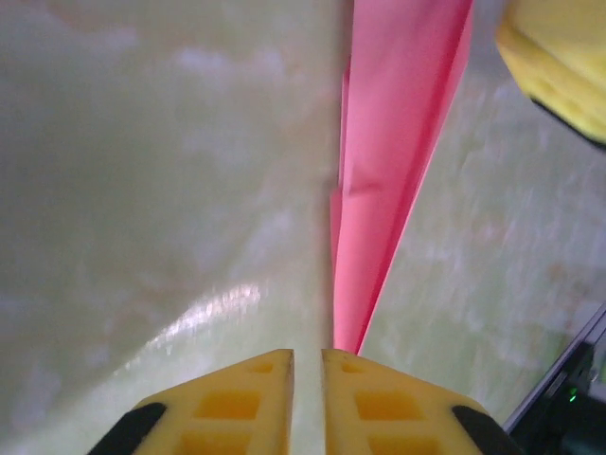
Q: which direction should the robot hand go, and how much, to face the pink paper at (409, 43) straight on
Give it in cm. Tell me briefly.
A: 4.0 centimetres right and 6.4 centimetres up, roughly.
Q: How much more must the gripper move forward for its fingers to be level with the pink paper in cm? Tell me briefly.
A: 9.9 centimetres along the approach axis.
